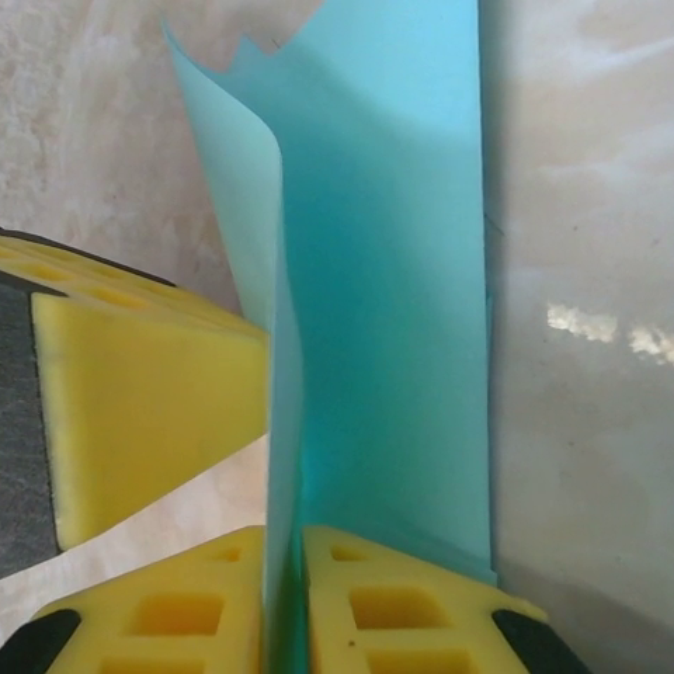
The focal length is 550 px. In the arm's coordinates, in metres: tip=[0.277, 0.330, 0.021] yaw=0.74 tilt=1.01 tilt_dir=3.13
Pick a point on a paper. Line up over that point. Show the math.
Paper: pixel (398, 309)
Going straight down, the gripper lands at: (289, 551)
Error right in the picture ≈ 0.019 m
Error up in the picture ≈ 0.040 m
Picture right, in the arm's axes = (cos(yaw), sin(yaw)) = (cos(0.74), sin(0.74)) = (0.738, 0.674)
Picture up, in the arm's axes = (-sin(yaw), cos(yaw)) = (-0.674, 0.738)
Move = error right × picture right + error up × picture up = 0.019 × (0.738, 0.674) + 0.040 × (-0.674, 0.738) = (-0.013, 0.042) m
New position = tip + move = (0.277, 0.330) + (-0.013, 0.042) = (0.264, 0.372) m
Length of the move = √((-0.013)² + 0.042²) = 0.044 m
Lined up before moving (within 0.02 m)? 0.044 ≥ 0.02, so no
